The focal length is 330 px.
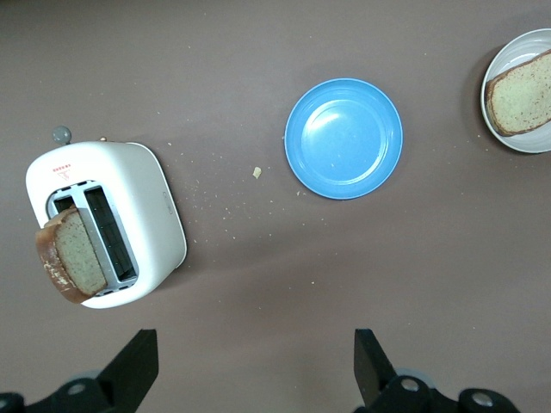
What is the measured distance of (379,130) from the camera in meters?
0.567

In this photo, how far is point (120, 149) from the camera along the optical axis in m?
0.459

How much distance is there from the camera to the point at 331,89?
55.1 centimetres

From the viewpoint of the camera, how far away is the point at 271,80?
0.562 m

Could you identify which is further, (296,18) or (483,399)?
(296,18)

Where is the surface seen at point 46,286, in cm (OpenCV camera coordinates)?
(-42.5, 14.1, 60.7)

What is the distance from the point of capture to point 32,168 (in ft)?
1.367

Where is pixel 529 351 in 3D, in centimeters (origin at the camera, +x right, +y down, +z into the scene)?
(48.9, 27.6, 64.5)

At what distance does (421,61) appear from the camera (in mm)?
563

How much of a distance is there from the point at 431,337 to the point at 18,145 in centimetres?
82.6

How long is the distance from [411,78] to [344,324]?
18.05 inches

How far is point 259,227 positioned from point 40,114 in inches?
16.57

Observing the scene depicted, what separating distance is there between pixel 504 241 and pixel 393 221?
21.4cm

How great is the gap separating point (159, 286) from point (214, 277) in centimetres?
10.3

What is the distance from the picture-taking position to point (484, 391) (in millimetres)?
96

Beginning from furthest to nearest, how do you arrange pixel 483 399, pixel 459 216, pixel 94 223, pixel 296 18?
pixel 459 216
pixel 296 18
pixel 94 223
pixel 483 399

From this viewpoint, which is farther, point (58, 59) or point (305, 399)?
point (305, 399)

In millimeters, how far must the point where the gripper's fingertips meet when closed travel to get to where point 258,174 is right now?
439

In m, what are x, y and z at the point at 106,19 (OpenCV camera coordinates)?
(-0.282, -0.313, 0.542)

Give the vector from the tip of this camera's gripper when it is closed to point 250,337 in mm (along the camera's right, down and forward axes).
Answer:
(-42, 180, 466)

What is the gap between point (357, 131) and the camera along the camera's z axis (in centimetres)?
56.8

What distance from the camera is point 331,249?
60.8 centimetres

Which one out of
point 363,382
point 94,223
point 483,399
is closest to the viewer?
point 483,399

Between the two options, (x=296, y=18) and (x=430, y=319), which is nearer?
(x=296, y=18)

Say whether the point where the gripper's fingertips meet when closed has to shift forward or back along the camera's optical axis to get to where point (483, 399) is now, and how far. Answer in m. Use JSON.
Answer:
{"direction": "back", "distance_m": 0.071}

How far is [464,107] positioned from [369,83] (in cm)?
17.9

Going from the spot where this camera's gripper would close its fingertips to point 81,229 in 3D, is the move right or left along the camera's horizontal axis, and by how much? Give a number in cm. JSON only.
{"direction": "left", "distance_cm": 24.2}
